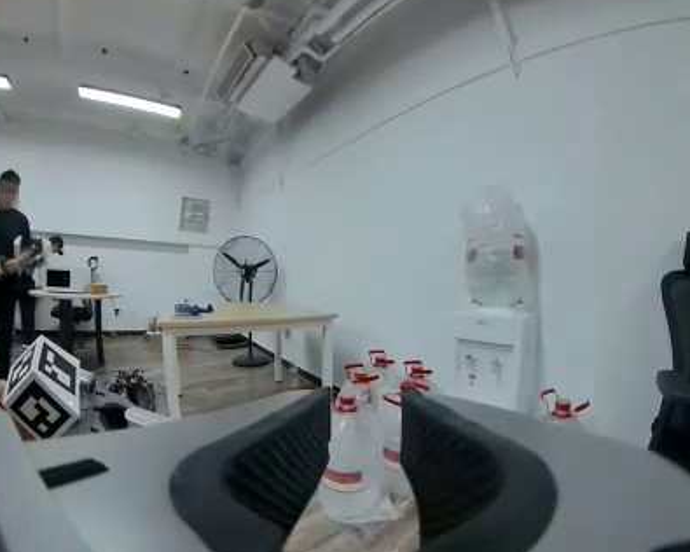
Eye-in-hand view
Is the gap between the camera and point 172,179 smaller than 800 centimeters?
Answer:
yep
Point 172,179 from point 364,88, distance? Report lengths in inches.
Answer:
128.6 inches
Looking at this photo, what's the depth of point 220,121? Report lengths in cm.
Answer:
316.7 centimeters
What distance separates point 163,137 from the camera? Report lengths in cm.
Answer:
327.9 centimeters
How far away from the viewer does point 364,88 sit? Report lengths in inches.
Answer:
74.5 inches
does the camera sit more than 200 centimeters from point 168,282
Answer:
yep
